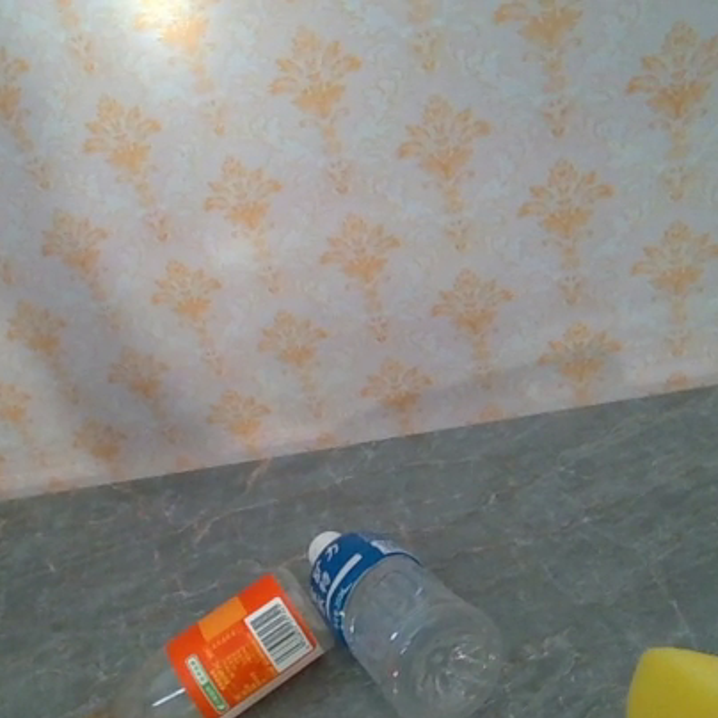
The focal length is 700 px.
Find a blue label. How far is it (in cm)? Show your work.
Pixel: (351, 555)
Edges: (320, 610), (386, 538)
Size in the image = √((386 − 320)² + (610 − 538)²) = 98 px
Actual size ≈ 5.8 cm
Depth = focal length × actual size ÷ size in the image = 700 × 5.8 ÷ 98 = 41.4 cm
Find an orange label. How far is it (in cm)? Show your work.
Pixel: (251, 640)
Edges: (186, 688), (298, 612)
Size in the image = √((298 − 186)² + (688 − 612)²) = 135 px
Actual size ≈ 7.5 cm
Depth = focal length × actual size ÷ size in the image = 700 × 7.5 ÷ 135 = 38.9 cm
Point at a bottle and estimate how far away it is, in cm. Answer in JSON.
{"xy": [429, 647], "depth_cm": 33.4}
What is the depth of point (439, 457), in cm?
54.8
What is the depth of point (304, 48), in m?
0.437
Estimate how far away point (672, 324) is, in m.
0.511
